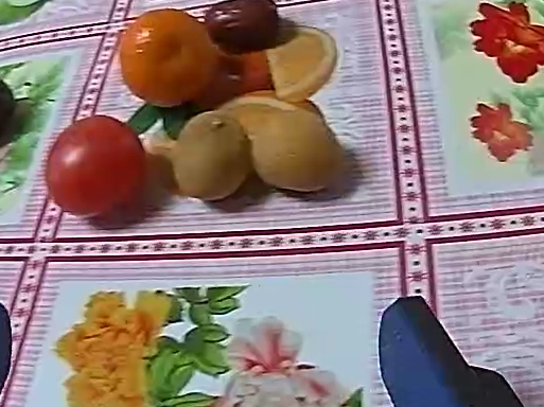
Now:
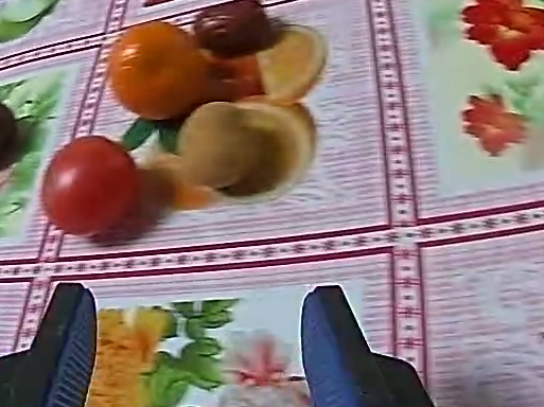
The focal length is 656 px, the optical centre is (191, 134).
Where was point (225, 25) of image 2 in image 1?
[237, 20]
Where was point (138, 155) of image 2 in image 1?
[146, 139]
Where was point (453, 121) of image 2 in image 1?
[462, 126]
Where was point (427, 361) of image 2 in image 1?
hidden
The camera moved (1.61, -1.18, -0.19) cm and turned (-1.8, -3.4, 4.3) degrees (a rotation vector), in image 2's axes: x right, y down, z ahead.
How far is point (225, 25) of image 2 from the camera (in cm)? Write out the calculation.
In image 1: (237, 20)
Lens distortion: small
With the camera's turn undone = (237, 20) rotated by (1.8, 3.4, -4.3) degrees = (267, -7)
Disparity in x = 267 - 225 = 42 px
Pixels from centre = 267 - 191 = 76 px
Depth = (focal length * move right - pixels from centre * move ahead) / disparity = (656 * 1.61 - 76 * (-0.19)) / 42 = (1056.16 - (-14.44)) / 42 = 1070.6 / 42 = 25.5 cm
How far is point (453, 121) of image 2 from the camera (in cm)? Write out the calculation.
In image 1: (462, 126)
Lens distortion: too large to triangulate
Depth by eye: about 19.8 cm
